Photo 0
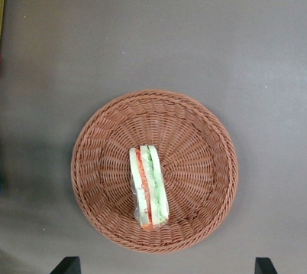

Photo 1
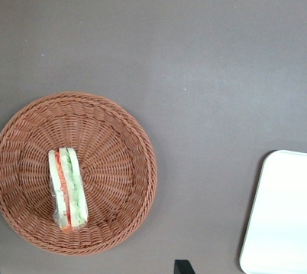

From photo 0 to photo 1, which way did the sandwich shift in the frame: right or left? Left
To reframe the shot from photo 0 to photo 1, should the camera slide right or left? Right
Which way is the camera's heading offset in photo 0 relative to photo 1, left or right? Left
